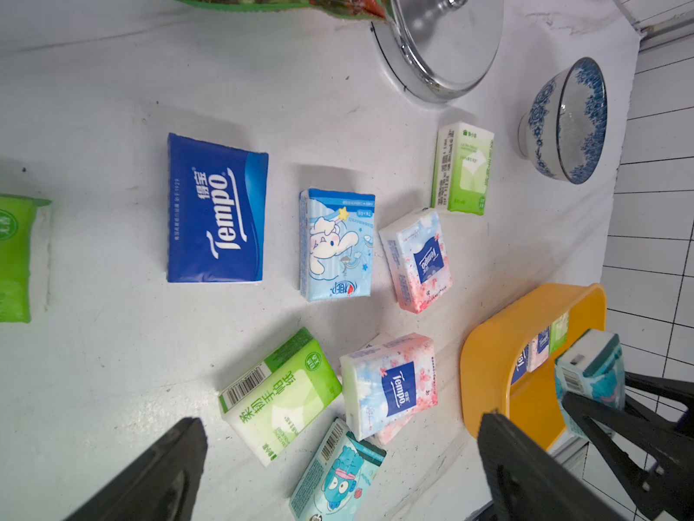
distance from camera to the surface at [584, 109]?

The camera is 13.9 inches from the surface at [584, 109].

Estimate depth: the surface at [185, 410].

The camera is 7.4 inches from the surface at [185, 410].

Estimate the camera's range to the surface at [612, 304].

23.9 inches.

